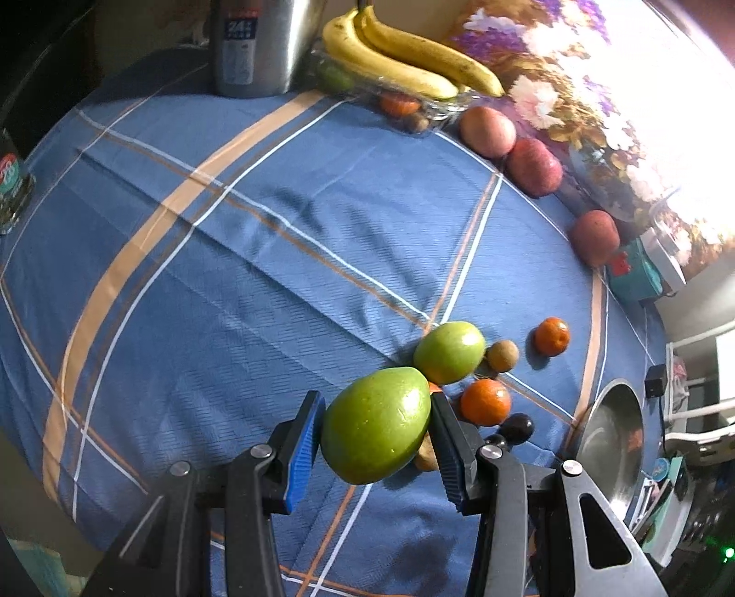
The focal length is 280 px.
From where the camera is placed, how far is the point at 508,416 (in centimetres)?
21.0

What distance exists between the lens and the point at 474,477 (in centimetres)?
6.6

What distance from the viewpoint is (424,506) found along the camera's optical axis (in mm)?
171

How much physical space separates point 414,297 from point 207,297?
0.486 ft

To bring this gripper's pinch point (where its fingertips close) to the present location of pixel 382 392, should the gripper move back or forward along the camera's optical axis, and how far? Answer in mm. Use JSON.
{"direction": "back", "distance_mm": 29}

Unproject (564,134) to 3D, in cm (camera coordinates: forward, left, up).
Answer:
(25.7, -26.7, 26.2)

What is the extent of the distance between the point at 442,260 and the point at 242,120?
243mm

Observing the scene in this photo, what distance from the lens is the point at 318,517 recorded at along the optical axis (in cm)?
14.9

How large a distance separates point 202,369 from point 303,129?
234 millimetres

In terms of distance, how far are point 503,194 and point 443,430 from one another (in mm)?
298

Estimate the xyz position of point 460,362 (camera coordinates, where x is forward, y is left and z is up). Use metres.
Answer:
(0.172, -0.056, -0.025)

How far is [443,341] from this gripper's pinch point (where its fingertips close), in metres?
0.07

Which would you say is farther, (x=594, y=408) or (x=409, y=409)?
(x=594, y=408)

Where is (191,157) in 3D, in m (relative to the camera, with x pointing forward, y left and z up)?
(0.182, 0.161, 0.149)

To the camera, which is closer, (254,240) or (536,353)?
(254,240)

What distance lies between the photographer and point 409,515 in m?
0.17

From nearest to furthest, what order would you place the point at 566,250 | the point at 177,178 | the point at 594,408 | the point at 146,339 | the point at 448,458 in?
1. the point at 448,458
2. the point at 146,339
3. the point at 177,178
4. the point at 594,408
5. the point at 566,250

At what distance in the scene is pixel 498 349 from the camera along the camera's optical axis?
0.20m

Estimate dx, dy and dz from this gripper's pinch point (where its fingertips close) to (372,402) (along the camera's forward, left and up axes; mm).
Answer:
(-32, -1, 6)

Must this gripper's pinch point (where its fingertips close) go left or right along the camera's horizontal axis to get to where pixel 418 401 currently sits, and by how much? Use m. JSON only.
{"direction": "right", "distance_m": 0.018}

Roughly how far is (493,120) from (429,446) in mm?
347

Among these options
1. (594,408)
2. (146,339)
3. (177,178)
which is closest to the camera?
(146,339)

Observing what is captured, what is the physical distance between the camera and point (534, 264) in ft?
0.87

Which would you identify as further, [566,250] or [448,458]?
[566,250]

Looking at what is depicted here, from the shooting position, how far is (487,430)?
0.20 m

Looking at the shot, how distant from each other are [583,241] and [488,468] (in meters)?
0.37

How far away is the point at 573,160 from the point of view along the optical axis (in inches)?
10.96
